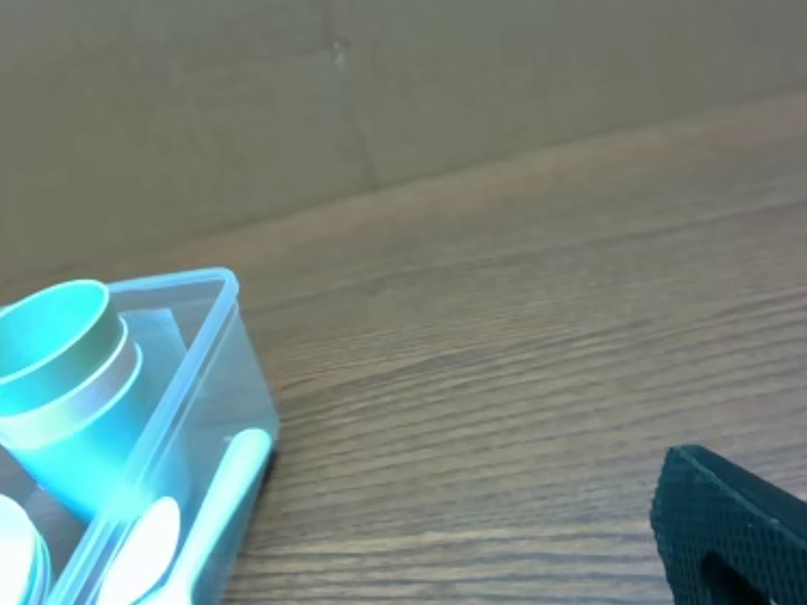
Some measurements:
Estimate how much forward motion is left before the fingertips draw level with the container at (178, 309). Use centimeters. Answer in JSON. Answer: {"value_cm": 25.3}
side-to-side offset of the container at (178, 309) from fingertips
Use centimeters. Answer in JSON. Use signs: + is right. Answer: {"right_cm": -7.2}
